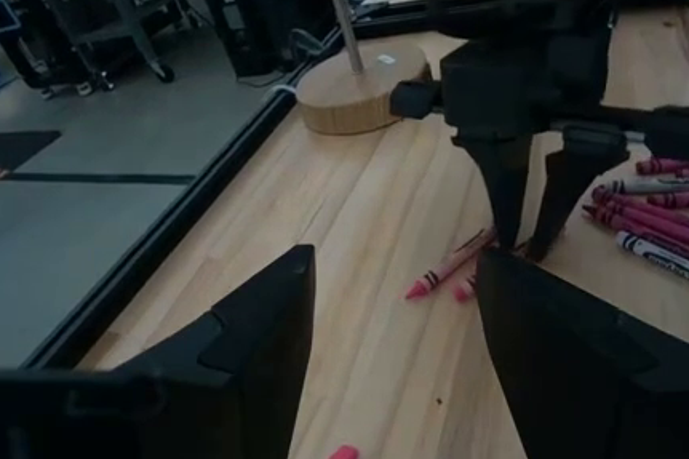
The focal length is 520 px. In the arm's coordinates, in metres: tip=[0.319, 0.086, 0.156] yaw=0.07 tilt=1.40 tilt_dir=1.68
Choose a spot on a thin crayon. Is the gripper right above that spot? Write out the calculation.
Thin crayon: pixel (643, 248)
Spot straight below the gripper: below the image
Gap right in the image ~ 0.121 m
Gap up in the image ~ 0.146 m
Image right, in the arm's axes = (cos(yaw), sin(yaw)) = (cos(0.07), sin(0.07)) = (0.998, 0.070)
Image up, in the arm's axes = (-sin(yaw), cos(yaw)) = (-0.070, 0.998)
Move = gap right * image right + gap up * image up = 0.121 * (0.998, 0.070) + 0.146 * (-0.070, 0.998) = (0.111, 0.154) m
Goal = tip + move = (0.319, 0.086) + (0.111, 0.154) = (0.430, 0.240) m
Distance to move = sqrt(0.111**2 + 0.154**2) = 0.190 m
Lined up (within 0.02 m)? 0.190 >= 0.02, so no
